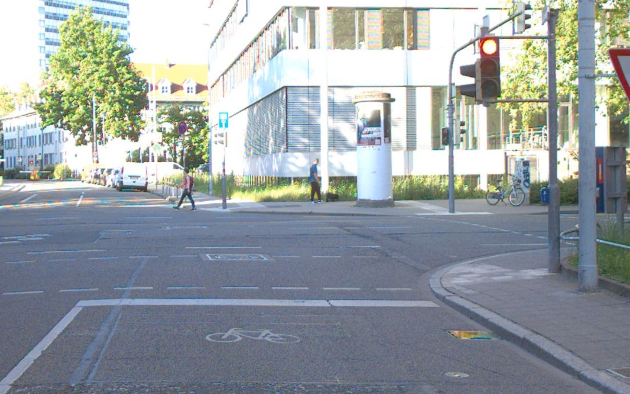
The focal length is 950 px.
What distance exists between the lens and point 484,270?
575 inches

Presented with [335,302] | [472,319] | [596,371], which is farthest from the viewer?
[335,302]

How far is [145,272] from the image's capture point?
14302mm

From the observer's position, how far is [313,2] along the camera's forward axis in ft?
154

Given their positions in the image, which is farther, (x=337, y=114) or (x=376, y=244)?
(x=337, y=114)

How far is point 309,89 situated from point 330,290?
35.2 metres

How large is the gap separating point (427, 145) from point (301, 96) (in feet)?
22.6

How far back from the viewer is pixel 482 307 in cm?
1087

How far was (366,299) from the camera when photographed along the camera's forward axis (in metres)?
11.6

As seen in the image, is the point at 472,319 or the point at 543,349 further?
the point at 472,319

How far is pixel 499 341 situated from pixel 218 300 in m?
3.63

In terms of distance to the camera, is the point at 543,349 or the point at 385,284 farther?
the point at 385,284

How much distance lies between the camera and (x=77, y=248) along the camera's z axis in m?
18.5

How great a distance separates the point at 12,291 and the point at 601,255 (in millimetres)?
8017

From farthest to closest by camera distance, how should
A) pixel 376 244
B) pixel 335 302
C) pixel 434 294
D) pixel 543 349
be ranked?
pixel 376 244, pixel 434 294, pixel 335 302, pixel 543 349

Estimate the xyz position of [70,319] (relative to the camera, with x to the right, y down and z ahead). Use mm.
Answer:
(-2555, 1222, 9869)

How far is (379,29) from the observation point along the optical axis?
47.9 meters

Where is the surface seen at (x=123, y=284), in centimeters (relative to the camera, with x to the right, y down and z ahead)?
(-259, 113, 1283)

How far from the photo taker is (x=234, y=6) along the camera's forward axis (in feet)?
227

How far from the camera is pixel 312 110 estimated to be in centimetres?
4726

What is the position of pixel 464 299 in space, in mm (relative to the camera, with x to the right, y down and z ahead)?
(1787, 1166, 11600)

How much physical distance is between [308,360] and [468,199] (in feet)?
106

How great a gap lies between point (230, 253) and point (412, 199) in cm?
2373
